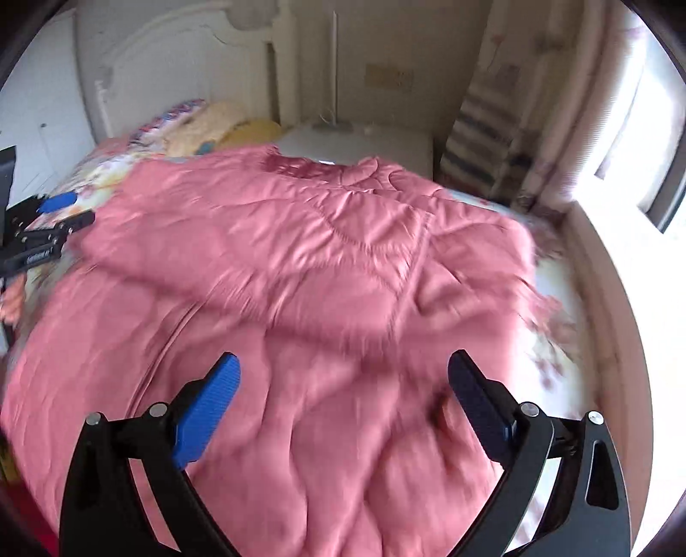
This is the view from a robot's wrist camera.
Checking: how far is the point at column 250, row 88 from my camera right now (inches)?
32.0 in.
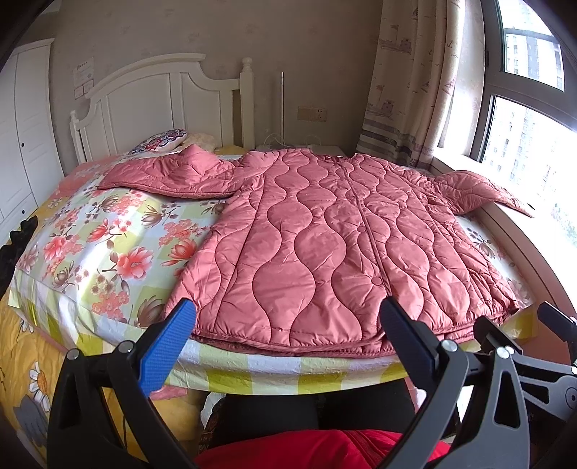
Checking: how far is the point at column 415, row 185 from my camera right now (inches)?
20.1 in.
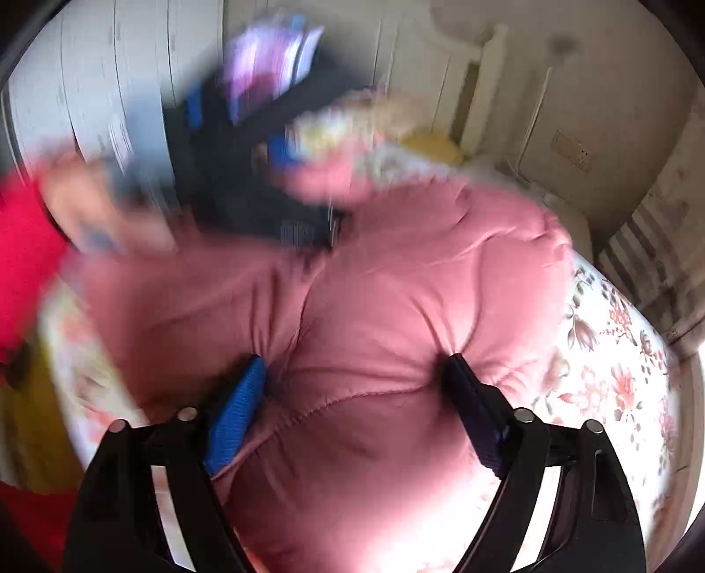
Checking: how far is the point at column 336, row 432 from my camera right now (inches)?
3.4 in.
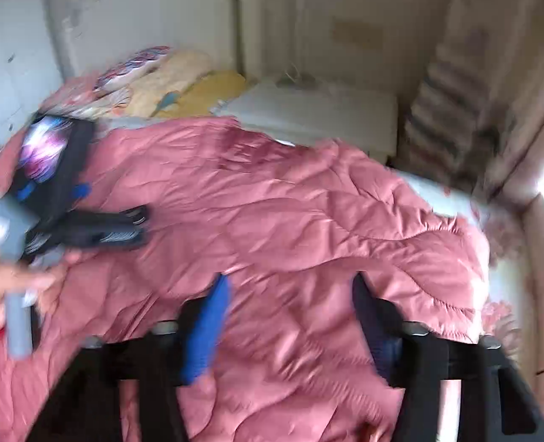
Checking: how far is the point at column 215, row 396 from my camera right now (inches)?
5.1 in.
